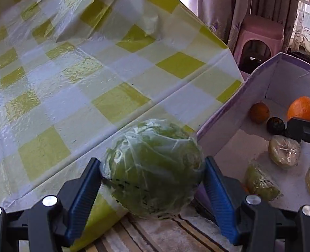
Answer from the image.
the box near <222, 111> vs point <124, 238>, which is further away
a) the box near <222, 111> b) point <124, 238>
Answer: a
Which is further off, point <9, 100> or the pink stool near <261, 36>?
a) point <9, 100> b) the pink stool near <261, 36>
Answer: b
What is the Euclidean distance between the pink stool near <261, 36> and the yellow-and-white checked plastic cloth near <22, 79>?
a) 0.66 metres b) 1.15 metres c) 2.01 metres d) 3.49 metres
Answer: b
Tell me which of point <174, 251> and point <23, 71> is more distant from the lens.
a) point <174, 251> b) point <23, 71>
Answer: b
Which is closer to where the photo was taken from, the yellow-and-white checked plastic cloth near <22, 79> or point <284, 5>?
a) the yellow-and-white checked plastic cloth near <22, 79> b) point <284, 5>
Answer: a
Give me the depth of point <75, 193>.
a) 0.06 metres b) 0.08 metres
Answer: b
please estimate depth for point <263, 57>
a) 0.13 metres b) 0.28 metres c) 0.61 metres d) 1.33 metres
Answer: d
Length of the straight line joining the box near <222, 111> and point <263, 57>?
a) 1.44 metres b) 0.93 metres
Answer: a
